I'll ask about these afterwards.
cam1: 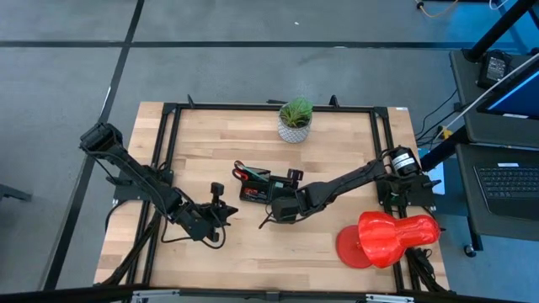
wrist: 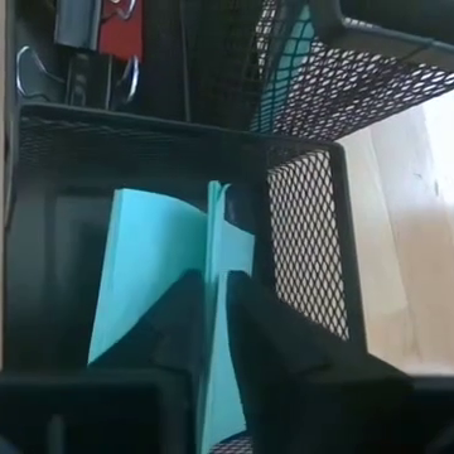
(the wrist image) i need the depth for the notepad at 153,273 0.109 meters
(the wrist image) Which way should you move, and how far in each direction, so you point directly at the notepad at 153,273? left by 0.017 meters, up by 0.006 meters
